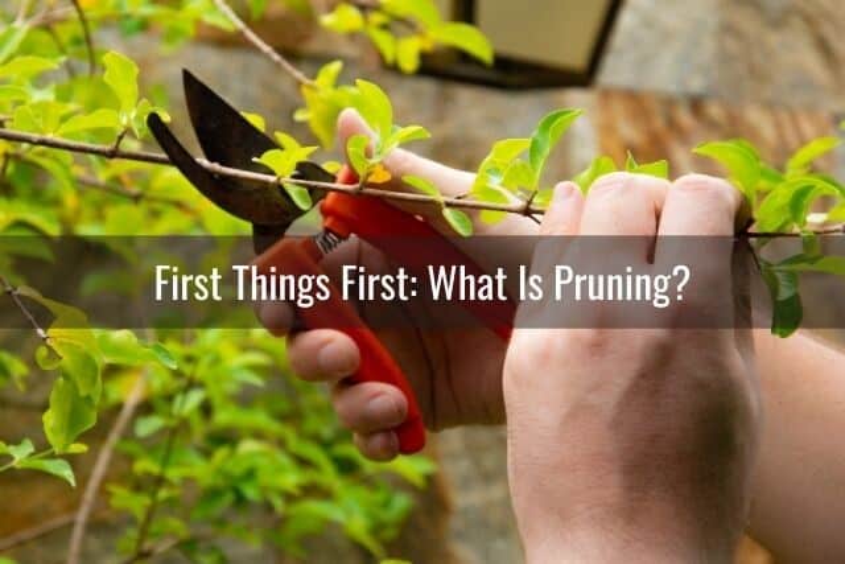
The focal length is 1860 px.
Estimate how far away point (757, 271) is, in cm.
70.7
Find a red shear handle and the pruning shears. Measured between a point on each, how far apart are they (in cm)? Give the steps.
Red shear handle: at (347, 325), depth ≈ 84.0 cm
Pruning shears: at (312, 250), depth ≈ 82.6 cm
Offset in the image plane ≈ 3.7 cm
Depth offset = 84.0 − 82.6 = 1.4 cm
Total distance = √(offset in the image plane² + depth offset²) = √(3.7² + 1.4²) = 4.0 cm
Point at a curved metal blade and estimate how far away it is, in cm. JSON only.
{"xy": [225, 186], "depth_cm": 74.2}
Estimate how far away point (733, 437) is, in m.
0.652
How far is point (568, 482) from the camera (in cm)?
65.5
